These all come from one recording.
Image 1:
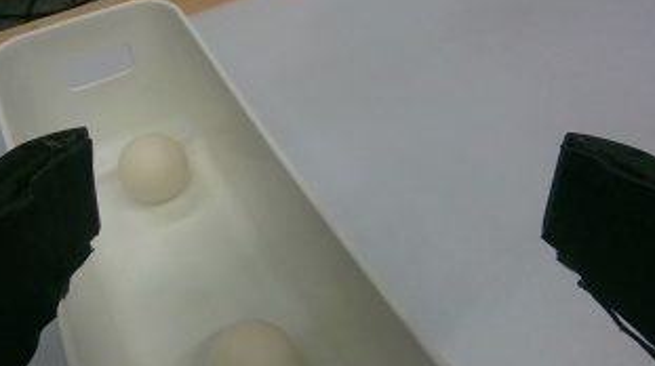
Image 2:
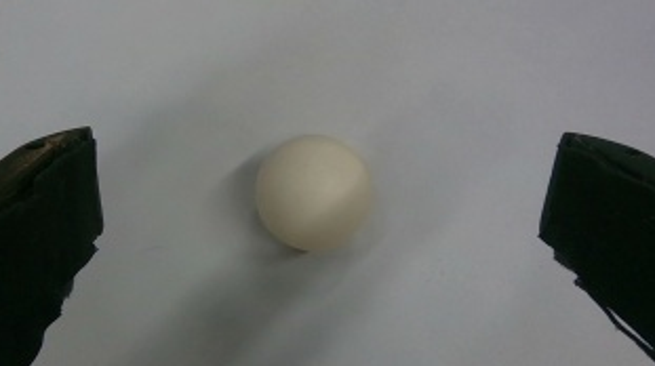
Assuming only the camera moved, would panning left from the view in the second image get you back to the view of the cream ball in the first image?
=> no
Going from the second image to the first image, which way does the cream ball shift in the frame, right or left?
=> left
